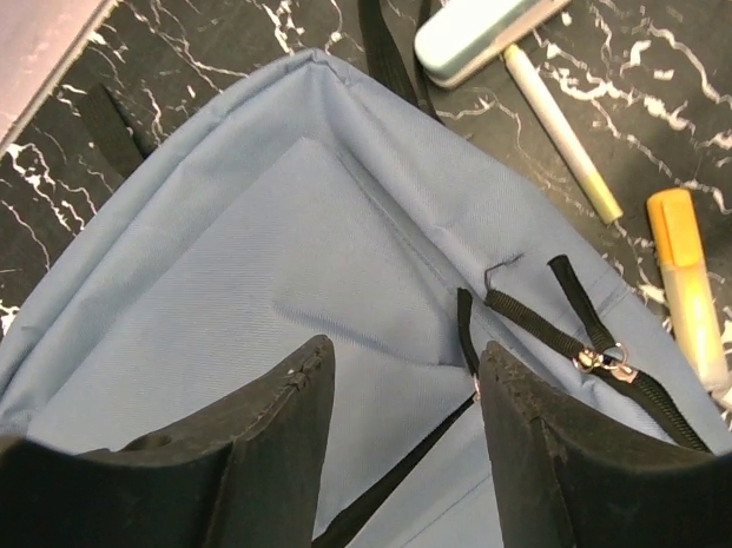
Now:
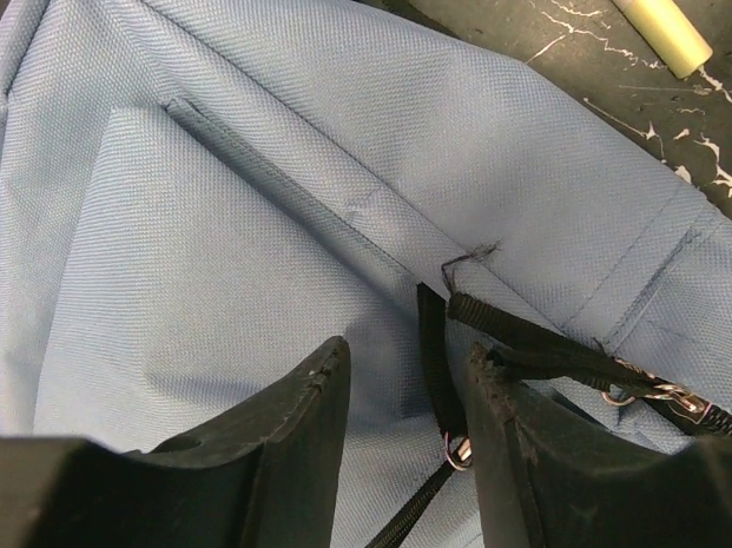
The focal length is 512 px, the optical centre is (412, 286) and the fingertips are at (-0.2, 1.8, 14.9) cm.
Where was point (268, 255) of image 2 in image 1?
[374, 245]
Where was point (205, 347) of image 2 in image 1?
[316, 294]
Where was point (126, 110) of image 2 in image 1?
[312, 140]
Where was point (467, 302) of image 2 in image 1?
[498, 295]
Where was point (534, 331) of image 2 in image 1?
[538, 316]
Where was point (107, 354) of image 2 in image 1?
[232, 286]
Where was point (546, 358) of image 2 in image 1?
[545, 331]
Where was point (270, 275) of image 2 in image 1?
[372, 258]
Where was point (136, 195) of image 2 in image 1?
[300, 188]
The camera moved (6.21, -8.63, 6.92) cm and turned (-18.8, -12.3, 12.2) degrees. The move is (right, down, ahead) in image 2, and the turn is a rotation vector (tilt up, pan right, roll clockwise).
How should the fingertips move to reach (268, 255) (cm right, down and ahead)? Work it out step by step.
In image 1: (374, 245)
Lens distortion: small
Without the rotation = (374, 245) rotated by (18.8, 12.3, -12.2) degrees = (458, 62)
Disparity in y = 62 − 255 = -193 px
Pixels from centre = 62 − 286 = -224 px
Depth = (focal length × move down − pixels from centre × move ahead) / disparity = (512 × (-8.63) − (-224) × 6.92) / (-193) = (-4418.56 − (-1550.08)) / (-193) = -2868.48 / (-193) = 14.9 cm
Right of the camera = (x − centre x) × depth / focal length = (268 − 412) × 14.9 / 512 = -4.2 cm
Down from the camera = (y − centre y) × depth / focal length = (255 − 286) × 14.9 / 512 = -0.9 cm
From the fingertips = (right, down, depth) − fingertips = (-4.2, -0.9, 14.9) − (-0.2, 1.8, 14.9) = (-4.0, -2.7, 0.0) cm
If I closed now, would that point be between the fingertips? no
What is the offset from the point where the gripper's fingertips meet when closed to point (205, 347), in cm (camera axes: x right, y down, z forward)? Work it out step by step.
In image 1: (316, 294)
Lens distortion: small
Without the rotation = (316, 294) rotated by (18.8, 12.3, -12.2) degrees = (411, 132)
Disparity in y = 132 − 347 = -215 px
Pixels from centre = 132 − 286 = -154 px
Depth = (focal length × move down − pixels from centre × move ahead) / disparity = (512 × (-8.63) − (-154) × 6.92) / (-215) = (-4418.56 − (-1065.68)) / (-215) = -3352.88 / (-215) = 15.6 cm
Right of the camera = (x − centre x) × depth / focal length = (205 − 412) × 15.6 / 512 = -6.3 cm
Down from the camera = (y − centre y) × depth / focal length = (347 − 286) × 15.6 / 512 = 1.9 cm
From the fingertips = (right, down, depth) − fingertips = (-6.3, 1.9, 15.6) − (-0.2, 1.8, 14.9) = (-6.1, 0.1, 0.7) cm
If I closed now, would that point be between the fingertips? no
